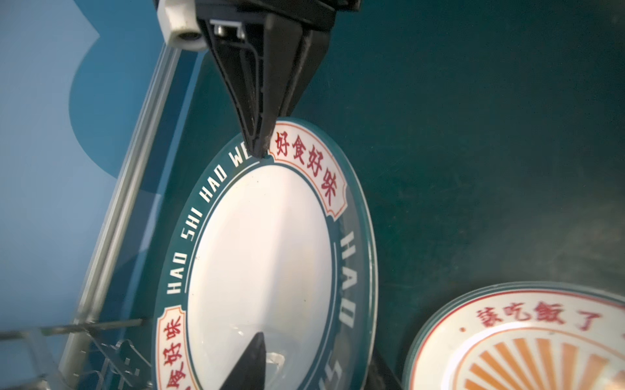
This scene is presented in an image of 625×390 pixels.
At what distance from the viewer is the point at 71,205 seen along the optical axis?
397 mm

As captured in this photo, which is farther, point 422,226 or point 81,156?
point 81,156

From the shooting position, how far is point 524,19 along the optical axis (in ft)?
0.684

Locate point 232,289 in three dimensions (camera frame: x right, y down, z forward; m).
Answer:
(-0.057, 0.052, 0.166)

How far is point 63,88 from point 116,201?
202 millimetres

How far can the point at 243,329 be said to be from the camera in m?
0.151

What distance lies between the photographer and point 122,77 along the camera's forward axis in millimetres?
453

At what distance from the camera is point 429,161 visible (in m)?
0.220

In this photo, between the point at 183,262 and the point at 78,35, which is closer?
the point at 183,262

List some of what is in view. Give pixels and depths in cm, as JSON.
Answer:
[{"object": "teal-rimmed plate", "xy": [260, 270], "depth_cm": 15.2}]

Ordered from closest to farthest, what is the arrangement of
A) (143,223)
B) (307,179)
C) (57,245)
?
(307,179) → (57,245) → (143,223)

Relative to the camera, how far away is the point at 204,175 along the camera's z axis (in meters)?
0.189

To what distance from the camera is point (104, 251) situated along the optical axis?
0.401 metres

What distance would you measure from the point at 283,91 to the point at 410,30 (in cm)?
25.8

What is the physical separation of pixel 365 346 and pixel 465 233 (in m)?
0.172

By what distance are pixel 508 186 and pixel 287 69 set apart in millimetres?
199

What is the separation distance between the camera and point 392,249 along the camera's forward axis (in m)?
0.218

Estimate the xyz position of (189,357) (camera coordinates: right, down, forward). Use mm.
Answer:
(-88, 99, 162)
